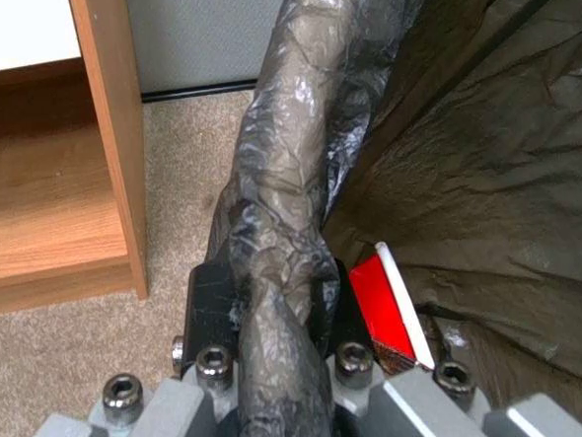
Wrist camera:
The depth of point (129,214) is 50.7 centimeters.
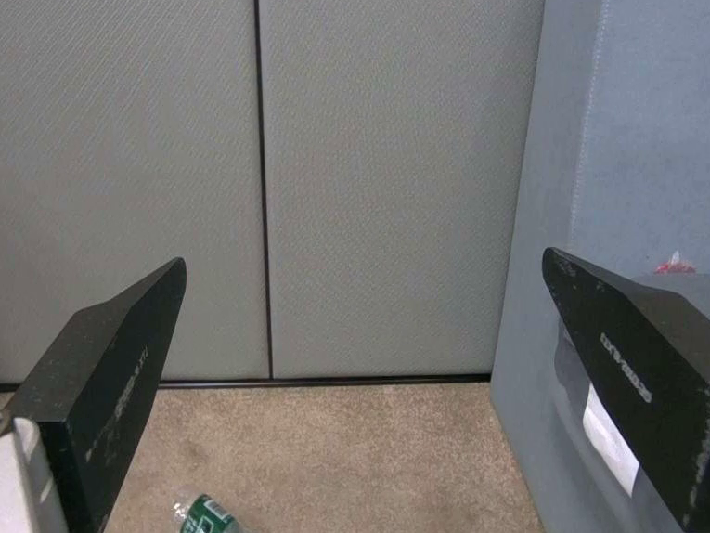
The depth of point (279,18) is 61.3 centimeters.
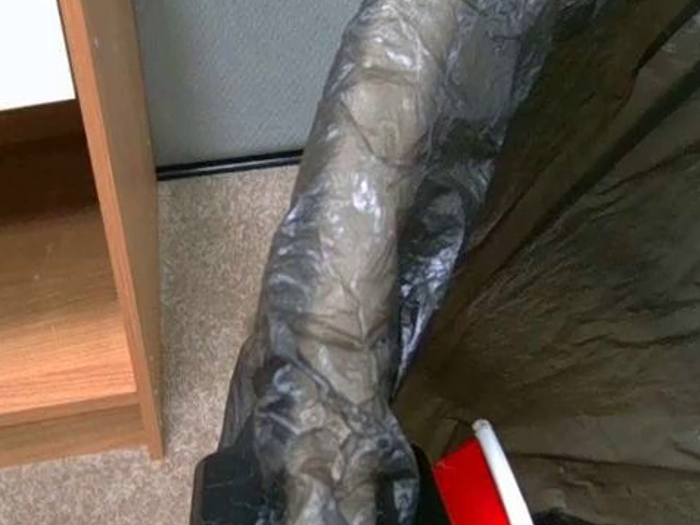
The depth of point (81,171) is 72.6 centimeters.
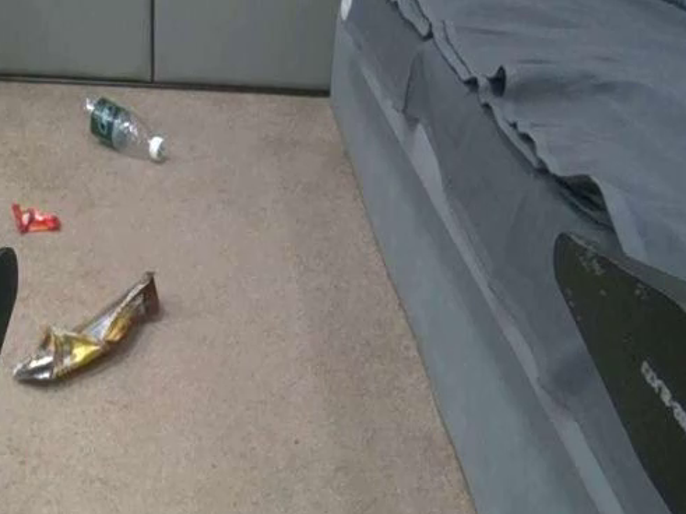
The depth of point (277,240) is 107.6 centimeters.
